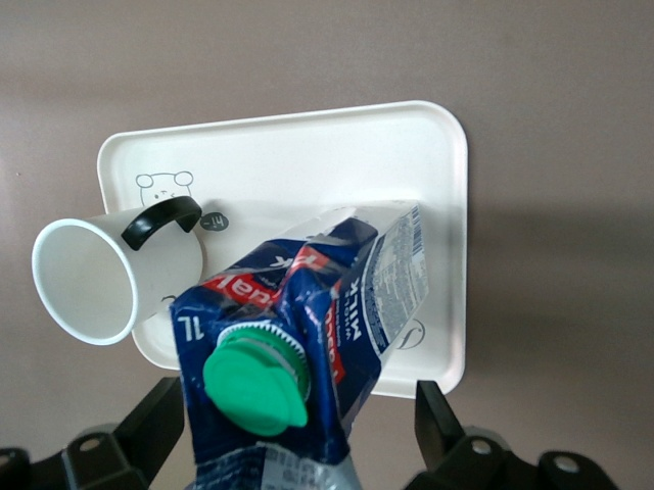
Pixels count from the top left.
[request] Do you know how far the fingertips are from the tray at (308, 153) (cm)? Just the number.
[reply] 18.6
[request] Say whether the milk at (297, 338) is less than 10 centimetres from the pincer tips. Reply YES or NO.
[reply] YES
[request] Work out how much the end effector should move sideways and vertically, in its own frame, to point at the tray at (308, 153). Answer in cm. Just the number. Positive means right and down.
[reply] (-0.4, -11.3)
